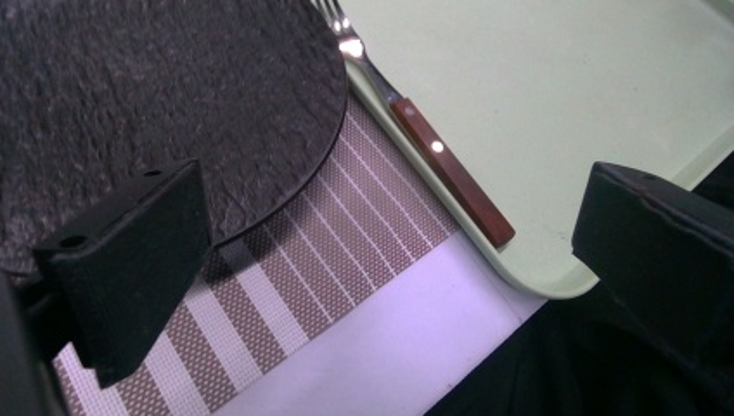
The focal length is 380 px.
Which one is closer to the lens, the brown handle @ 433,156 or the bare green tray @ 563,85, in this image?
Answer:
The brown handle is the nearer one.
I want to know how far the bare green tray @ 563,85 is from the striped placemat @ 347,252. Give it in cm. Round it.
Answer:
approx 20cm
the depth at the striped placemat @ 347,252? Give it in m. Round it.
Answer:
Looks like 0.18m.
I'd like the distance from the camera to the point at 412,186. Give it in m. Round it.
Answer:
0.21m.
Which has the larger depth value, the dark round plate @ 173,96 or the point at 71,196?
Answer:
The dark round plate @ 173,96.
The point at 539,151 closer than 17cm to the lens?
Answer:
no
